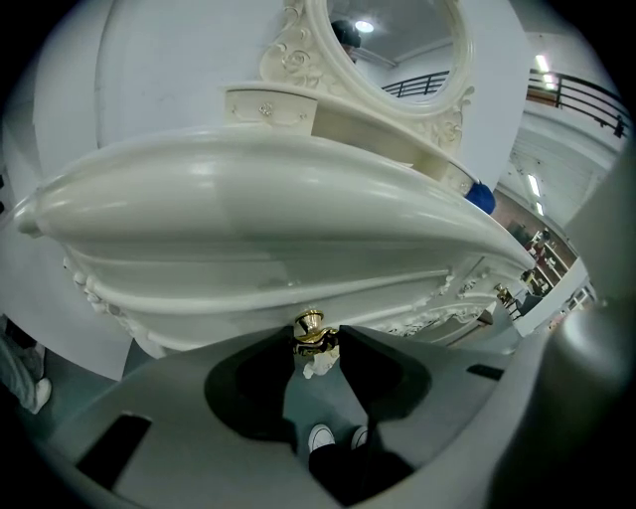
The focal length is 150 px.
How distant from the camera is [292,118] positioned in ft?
0.708

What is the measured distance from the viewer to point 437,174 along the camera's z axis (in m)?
0.339

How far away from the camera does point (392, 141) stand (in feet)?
0.994

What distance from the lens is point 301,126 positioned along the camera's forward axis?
0.231 metres

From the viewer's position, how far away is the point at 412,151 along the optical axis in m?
0.316

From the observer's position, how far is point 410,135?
25.8 cm

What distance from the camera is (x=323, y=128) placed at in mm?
281

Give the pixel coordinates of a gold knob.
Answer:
[309, 325]

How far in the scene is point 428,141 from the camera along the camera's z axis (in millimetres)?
268

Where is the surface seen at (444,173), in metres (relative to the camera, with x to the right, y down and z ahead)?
(0.363, -0.231, 0.321)
